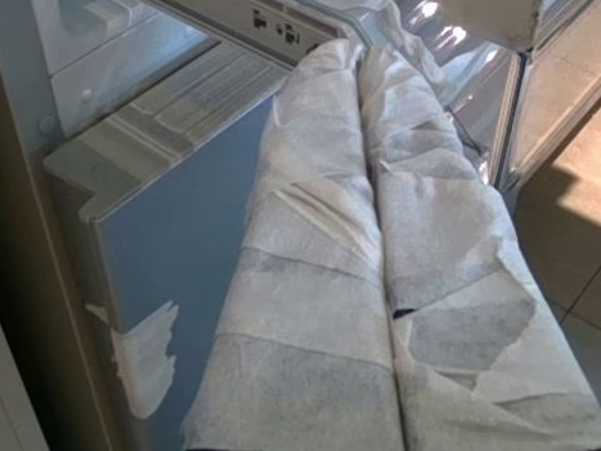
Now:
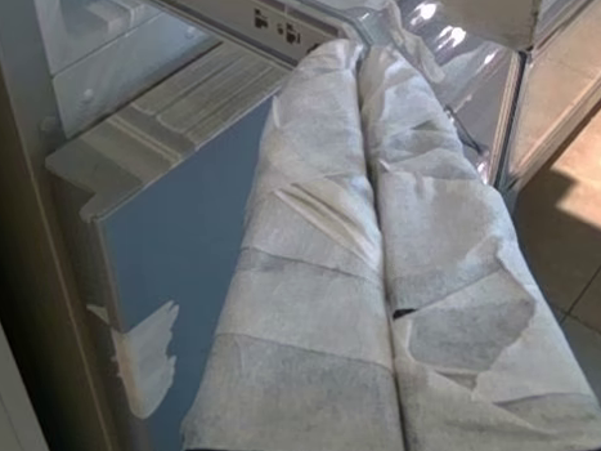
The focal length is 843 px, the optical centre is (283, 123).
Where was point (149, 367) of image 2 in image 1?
[149, 367]
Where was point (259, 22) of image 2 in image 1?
[257, 22]
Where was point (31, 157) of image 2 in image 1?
[29, 158]
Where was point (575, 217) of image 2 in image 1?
[577, 214]
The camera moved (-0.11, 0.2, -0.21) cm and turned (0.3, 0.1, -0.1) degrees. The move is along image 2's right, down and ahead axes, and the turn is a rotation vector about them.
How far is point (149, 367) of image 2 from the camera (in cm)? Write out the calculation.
In image 1: (149, 367)
Lens distortion: small
Corrected for the turn = (149, 367) rotated by (-0.3, -0.1, 0.1) degrees = (147, 372)
Disparity in y = 372 - 367 = 5 px, too small to triangulate
Estimated depth: about 51.5 cm
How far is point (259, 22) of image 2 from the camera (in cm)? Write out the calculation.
In image 1: (257, 22)
Lens distortion: small
Corrected for the turn = (257, 22) rotated by (-0.3, -0.1, 0.1) degrees = (256, 26)
Disparity in y = 26 - 22 = 4 px, too small to triangulate
Estimated depth: about 37.9 cm
